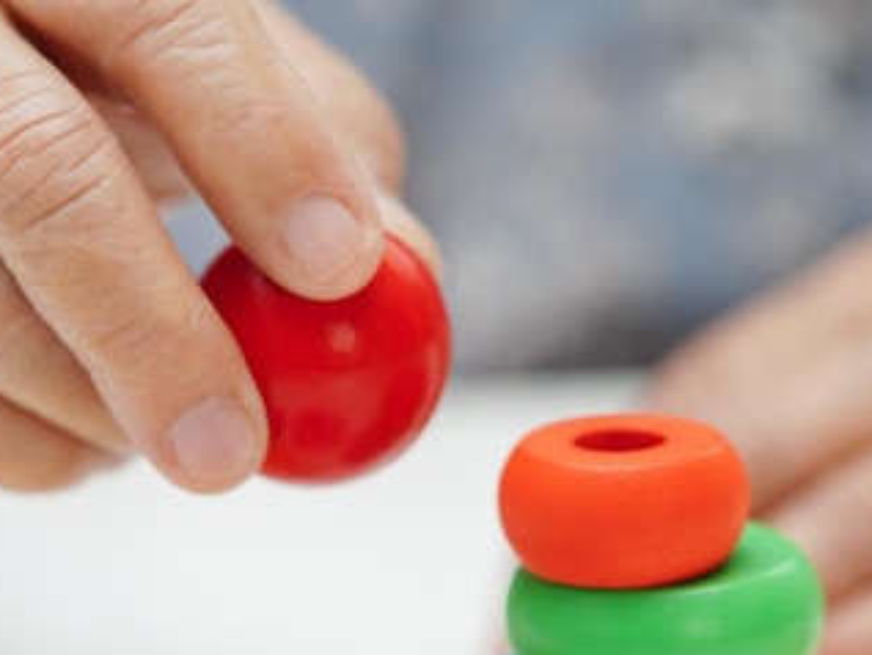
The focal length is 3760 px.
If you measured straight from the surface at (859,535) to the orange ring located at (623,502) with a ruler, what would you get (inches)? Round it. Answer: around 7 in
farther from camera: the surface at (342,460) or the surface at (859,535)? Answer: the surface at (859,535)
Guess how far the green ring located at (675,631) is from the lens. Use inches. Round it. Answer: around 21 in
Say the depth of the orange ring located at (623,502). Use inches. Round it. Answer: around 21 in
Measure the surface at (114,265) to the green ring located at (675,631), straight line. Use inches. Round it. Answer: around 4 in
